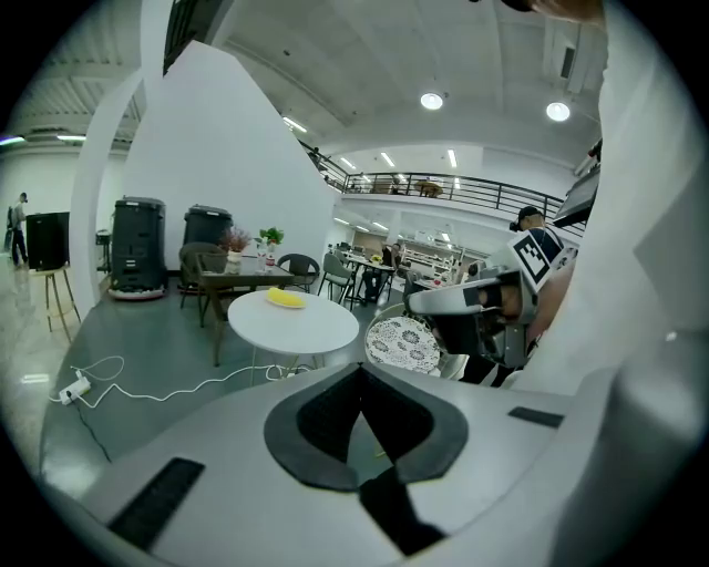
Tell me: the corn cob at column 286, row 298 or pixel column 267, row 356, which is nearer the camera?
the corn cob at column 286, row 298

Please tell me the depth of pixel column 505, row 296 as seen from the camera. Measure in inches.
6.7 in

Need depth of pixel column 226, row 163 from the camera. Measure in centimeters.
176.3 cm

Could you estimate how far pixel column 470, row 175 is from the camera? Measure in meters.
3.689 m

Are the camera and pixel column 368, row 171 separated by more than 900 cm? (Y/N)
N

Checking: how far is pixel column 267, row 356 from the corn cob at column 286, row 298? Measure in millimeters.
862 mm

